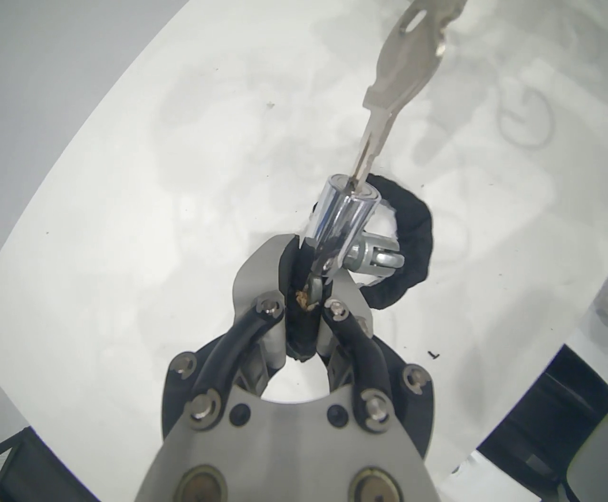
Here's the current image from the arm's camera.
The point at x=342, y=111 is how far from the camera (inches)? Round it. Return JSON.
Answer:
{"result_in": 10}
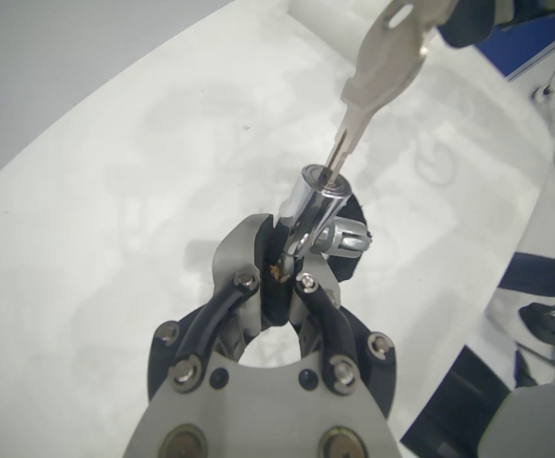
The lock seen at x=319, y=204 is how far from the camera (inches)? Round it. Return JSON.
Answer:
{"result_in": 3}
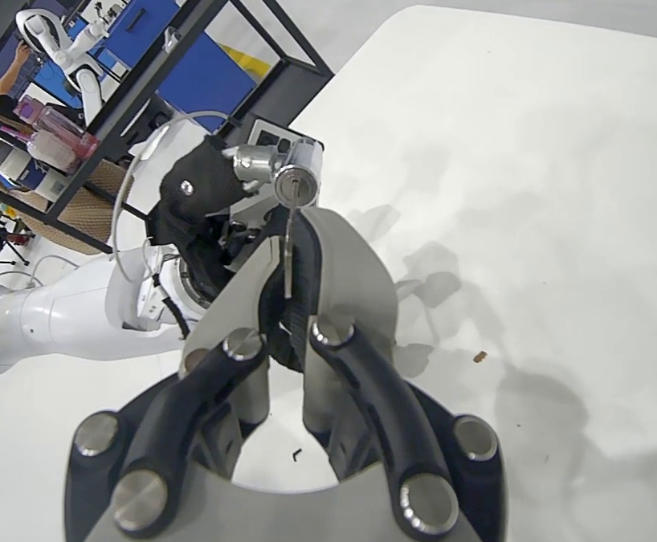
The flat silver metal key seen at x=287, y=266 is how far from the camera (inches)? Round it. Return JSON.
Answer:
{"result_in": 5}
